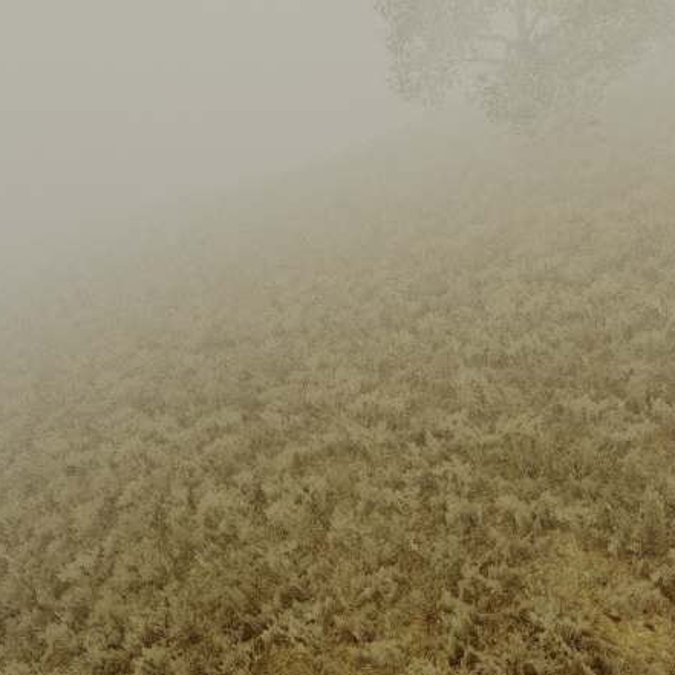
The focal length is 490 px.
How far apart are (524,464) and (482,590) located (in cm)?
173

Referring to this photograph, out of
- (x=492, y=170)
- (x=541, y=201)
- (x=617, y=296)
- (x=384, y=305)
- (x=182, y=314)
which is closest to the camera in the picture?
(x=617, y=296)

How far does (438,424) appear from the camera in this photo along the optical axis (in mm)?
6813

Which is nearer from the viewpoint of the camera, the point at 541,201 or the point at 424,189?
the point at 541,201

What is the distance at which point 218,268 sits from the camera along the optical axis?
1854 cm

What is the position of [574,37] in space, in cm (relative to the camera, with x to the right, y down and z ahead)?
(718, -900, 1570)

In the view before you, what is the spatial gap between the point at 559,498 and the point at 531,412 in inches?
41.4

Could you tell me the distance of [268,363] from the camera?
33.3 feet

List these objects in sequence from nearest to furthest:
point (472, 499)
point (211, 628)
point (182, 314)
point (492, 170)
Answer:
point (211, 628) → point (472, 499) → point (182, 314) → point (492, 170)

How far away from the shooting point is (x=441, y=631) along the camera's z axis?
4.67 m

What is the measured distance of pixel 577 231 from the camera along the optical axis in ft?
35.7

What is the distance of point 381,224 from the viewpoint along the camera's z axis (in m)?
16.0

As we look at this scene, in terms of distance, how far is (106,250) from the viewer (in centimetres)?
3263

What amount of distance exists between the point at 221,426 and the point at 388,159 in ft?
63.5

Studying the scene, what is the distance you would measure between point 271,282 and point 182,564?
28.5ft

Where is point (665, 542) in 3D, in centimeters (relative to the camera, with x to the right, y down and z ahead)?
(328, 206, 474)

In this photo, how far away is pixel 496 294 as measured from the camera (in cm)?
978

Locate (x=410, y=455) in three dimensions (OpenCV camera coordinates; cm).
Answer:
(108, 174, 705)

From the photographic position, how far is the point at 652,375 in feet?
20.9

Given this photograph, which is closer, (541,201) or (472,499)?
(472,499)

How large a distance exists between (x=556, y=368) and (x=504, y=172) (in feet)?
37.0

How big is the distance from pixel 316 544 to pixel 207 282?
13549mm
